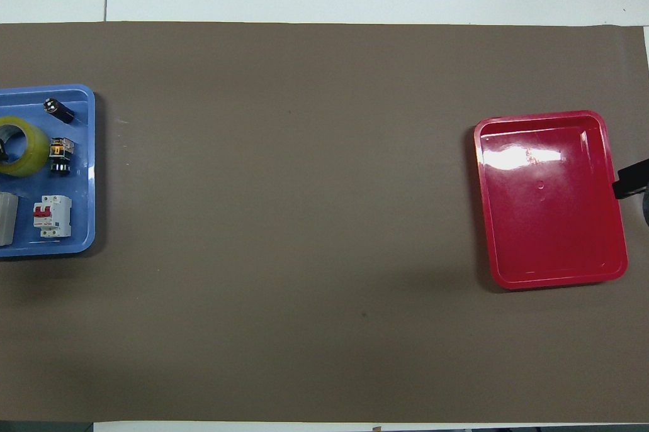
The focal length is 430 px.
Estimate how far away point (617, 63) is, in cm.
88.1
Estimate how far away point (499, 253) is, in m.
0.827
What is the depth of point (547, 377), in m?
0.819
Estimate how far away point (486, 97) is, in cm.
88.1
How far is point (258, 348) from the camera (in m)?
0.832
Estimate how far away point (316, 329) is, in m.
0.836
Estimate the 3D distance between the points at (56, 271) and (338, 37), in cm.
73.3
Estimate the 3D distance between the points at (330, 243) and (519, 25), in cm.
60.2
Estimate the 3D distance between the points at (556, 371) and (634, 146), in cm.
47.8
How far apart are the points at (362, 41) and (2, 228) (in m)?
0.792
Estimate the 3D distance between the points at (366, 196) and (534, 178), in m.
0.334
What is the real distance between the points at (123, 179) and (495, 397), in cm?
83.2
